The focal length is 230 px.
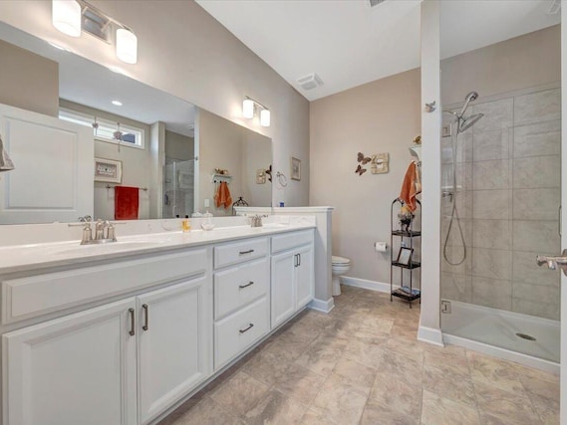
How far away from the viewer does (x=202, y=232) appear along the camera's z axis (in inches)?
68.9

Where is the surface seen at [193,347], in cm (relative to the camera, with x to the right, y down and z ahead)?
(-46, 69, 119)

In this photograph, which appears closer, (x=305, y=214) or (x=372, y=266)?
(x=305, y=214)

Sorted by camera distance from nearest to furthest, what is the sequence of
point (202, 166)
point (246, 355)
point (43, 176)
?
point (43, 176)
point (246, 355)
point (202, 166)

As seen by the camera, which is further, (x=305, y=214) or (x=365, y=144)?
(x=365, y=144)

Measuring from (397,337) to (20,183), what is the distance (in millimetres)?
2553

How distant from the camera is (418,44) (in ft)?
7.54

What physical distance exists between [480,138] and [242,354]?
2821mm

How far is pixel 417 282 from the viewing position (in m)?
2.70

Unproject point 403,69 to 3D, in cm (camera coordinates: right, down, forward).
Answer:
(139, -166, 268)

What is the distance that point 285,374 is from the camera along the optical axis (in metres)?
1.44

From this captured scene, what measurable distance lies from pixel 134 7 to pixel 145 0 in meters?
0.12

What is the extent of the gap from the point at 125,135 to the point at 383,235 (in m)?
2.76

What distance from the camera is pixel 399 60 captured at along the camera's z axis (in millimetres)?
2539

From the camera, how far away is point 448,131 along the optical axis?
2167 mm

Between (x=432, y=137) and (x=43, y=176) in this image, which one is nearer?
(x=43, y=176)

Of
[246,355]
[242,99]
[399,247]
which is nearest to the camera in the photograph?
[246,355]

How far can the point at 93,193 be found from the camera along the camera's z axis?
1321 mm

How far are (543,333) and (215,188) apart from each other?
9.46 ft

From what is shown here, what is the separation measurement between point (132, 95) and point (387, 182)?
8.70 ft

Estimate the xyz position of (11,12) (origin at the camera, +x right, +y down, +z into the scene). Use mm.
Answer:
(-1253, -923, 1073)

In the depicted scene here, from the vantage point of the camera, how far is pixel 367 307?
243 centimetres

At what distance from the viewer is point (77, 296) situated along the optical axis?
2.65ft
